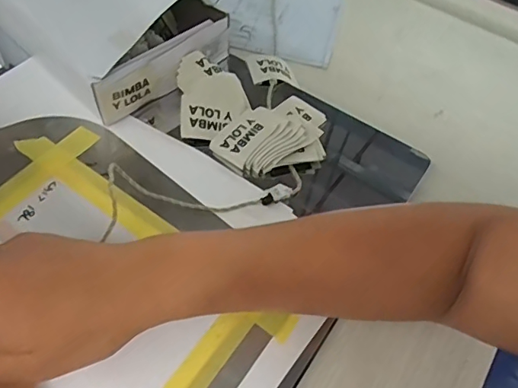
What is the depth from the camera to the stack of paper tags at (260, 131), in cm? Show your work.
Opposite edges: (209, 148), (326, 118)
Actual size parallel to the image plane ≈ 10.9 cm
Size in pixels = sqrt((326 - 209)^2 + (148 - 118)^2) = 121 px
Focal length ≈ 500 px
Distance = focal length * actual size / size in pixels = 500 * 10.9 / 121 = 45.0 cm
